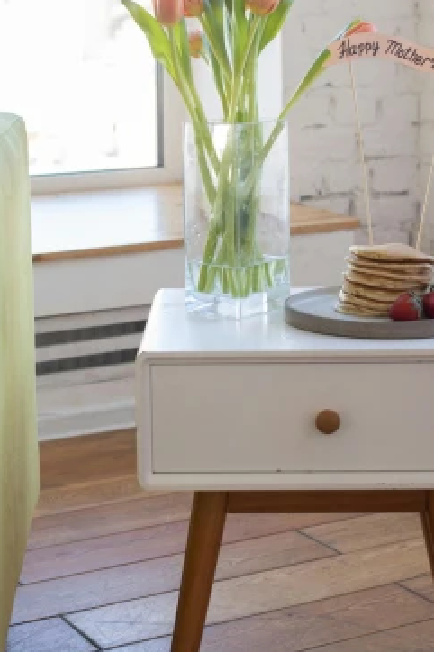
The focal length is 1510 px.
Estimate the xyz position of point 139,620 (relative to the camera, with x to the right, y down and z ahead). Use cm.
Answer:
(-11, 41, 212)

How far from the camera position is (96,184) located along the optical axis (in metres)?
3.71

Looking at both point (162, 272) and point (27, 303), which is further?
point (162, 272)

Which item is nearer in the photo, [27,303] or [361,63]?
[27,303]

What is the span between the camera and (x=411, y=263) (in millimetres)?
1664

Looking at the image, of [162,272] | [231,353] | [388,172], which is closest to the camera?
[231,353]

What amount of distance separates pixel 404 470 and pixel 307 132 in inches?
77.4

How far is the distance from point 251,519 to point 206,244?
0.89 m

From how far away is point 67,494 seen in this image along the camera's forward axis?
266 centimetres

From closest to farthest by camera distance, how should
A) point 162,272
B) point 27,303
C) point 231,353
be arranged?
1. point 231,353
2. point 27,303
3. point 162,272

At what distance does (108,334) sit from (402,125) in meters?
1.01

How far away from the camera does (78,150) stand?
370 centimetres

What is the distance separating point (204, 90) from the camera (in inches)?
144

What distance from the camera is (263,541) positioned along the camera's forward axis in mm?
2413

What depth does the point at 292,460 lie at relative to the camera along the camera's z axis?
1.61 metres

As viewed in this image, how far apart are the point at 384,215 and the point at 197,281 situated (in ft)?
6.39

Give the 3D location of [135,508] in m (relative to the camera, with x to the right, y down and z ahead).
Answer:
(-0.14, 0.31, 2.58)

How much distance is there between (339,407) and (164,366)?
189mm

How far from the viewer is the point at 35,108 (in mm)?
3640

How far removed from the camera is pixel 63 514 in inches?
101

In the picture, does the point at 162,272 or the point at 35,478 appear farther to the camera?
the point at 162,272

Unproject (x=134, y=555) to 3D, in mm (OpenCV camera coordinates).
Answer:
(-129, 355, 2360)

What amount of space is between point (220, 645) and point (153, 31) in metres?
0.83
